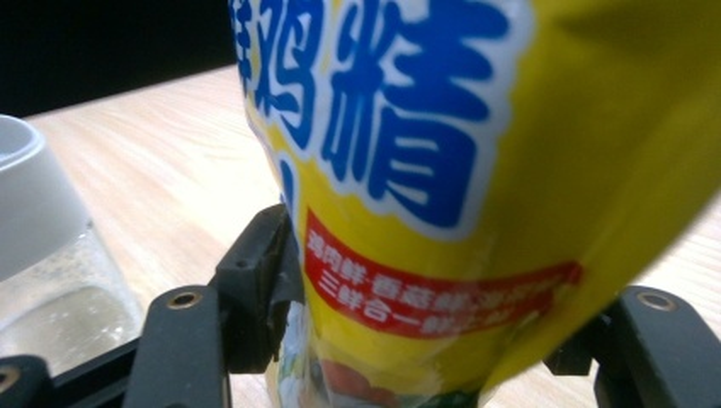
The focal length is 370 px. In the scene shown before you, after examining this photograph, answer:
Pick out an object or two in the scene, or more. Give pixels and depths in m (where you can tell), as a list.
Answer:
- jar (43, 255): 0.135 m
- pouch (425, 170)

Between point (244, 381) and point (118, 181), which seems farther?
point (118, 181)

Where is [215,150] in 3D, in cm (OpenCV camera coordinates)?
(-14.1, -5.2, 36.0)

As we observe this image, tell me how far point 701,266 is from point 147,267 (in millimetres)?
328

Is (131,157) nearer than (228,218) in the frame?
No

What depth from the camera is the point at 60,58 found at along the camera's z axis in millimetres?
618

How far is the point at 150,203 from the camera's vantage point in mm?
288

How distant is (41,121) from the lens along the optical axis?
45.6 cm

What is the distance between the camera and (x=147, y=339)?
0.057 m

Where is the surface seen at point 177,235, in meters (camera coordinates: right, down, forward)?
(-0.125, 0.022, 0.253)

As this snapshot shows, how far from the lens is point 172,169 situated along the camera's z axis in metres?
0.331

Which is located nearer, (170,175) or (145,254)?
(145,254)

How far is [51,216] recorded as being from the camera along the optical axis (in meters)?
0.135

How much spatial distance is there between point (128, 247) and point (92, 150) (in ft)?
0.637

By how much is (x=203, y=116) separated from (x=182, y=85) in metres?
0.153

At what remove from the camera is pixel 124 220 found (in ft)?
0.889

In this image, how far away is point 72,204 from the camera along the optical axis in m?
0.145

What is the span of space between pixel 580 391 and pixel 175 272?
0.219 meters
